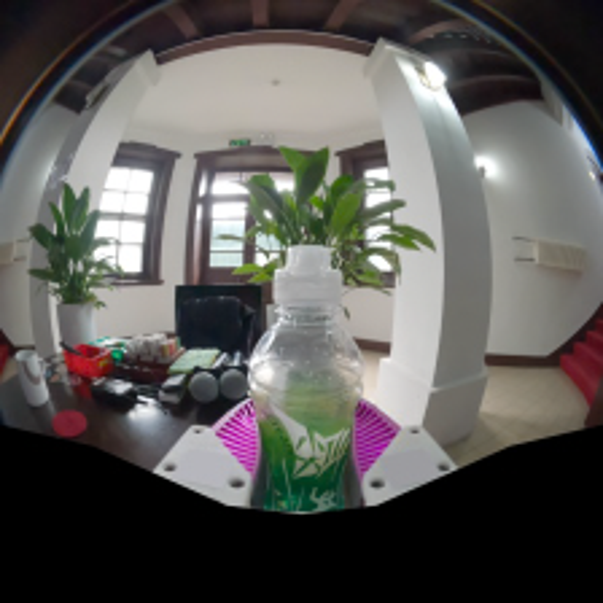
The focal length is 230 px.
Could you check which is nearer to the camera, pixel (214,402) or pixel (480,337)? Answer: Pixel (214,402) is closer.
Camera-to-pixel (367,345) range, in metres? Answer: It's roughly 3.21 meters from the lens.
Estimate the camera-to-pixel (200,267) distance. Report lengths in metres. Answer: 3.40 meters or so.
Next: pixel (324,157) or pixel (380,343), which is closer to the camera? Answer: Pixel (324,157) sits closer.
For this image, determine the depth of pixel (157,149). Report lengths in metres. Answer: I'd estimate 2.46 meters.
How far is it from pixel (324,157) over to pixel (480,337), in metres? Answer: roughly 1.18 meters
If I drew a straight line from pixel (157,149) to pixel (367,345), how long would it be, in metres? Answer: It's about 4.36 meters.
